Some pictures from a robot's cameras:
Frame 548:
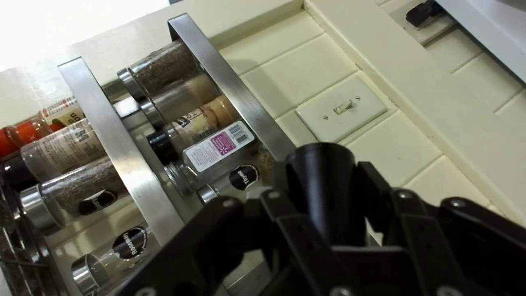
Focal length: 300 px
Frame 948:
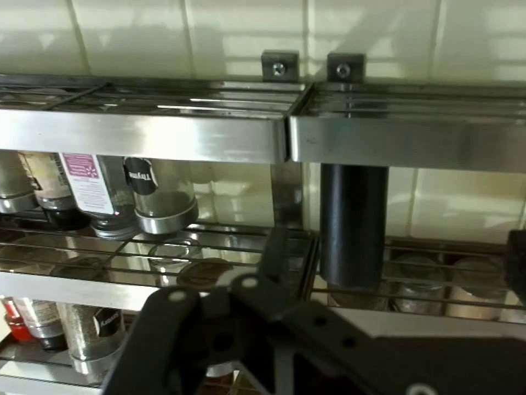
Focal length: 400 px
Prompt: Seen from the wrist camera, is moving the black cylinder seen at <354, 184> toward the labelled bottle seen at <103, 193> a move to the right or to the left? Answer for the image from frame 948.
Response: Left

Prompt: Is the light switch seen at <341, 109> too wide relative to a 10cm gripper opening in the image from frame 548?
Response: No

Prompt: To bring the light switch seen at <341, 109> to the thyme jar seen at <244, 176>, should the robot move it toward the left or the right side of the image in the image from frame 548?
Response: Left

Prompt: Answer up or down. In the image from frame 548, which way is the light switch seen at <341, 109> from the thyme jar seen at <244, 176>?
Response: Up

